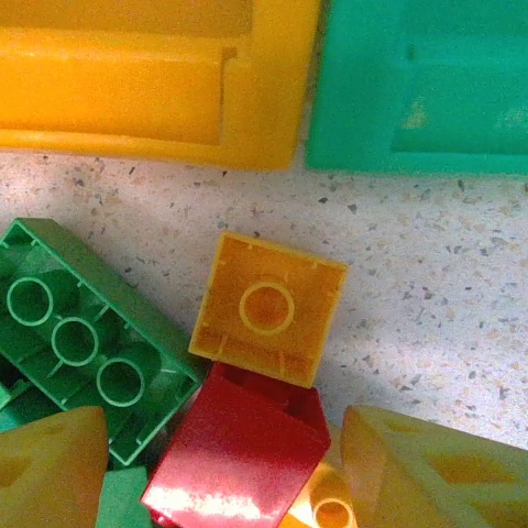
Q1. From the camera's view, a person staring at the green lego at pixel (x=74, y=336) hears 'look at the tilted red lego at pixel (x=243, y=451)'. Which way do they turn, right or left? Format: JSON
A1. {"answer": "right"}

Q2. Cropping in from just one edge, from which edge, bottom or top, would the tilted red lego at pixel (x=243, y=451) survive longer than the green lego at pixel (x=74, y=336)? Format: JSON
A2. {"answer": "top"}

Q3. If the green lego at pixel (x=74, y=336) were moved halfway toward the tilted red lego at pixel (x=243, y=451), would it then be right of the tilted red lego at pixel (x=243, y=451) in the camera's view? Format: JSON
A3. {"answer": "no"}

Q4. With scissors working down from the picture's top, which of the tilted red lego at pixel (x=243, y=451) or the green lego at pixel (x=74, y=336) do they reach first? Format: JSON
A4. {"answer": "the green lego"}

